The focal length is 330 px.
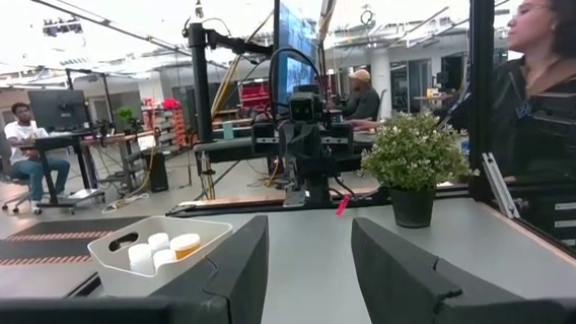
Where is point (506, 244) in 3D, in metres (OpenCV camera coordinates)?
(0.286, 0.108, 0.428)

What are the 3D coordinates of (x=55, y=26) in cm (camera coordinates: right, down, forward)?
(-274.8, -159.2, 383.5)

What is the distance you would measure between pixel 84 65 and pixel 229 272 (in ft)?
15.798

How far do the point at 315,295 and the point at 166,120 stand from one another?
3.913 m

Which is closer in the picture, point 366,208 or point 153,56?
point 366,208

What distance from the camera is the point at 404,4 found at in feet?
12.077

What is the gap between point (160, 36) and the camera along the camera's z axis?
12.838 feet

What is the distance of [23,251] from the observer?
7.248 feet

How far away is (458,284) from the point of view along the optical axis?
62 millimetres

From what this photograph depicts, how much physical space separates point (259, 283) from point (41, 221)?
11.198 feet

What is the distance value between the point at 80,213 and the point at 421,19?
13.083 feet

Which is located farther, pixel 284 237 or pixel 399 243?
pixel 284 237

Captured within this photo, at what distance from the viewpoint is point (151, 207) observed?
2.781m

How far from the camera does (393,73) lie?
387.1 centimetres

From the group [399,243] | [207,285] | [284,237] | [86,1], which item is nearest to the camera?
[207,285]

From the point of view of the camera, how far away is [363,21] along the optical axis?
3738mm

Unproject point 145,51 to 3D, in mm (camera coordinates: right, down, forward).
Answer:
(-1756, -1360, 4035)

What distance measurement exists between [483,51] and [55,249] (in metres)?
2.639

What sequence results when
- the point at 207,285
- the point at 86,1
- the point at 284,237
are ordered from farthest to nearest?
the point at 86,1
the point at 284,237
the point at 207,285

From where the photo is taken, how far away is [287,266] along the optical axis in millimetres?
441

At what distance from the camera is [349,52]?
3.837 meters

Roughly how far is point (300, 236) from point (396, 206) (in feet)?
0.539

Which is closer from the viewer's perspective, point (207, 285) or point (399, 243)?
point (207, 285)
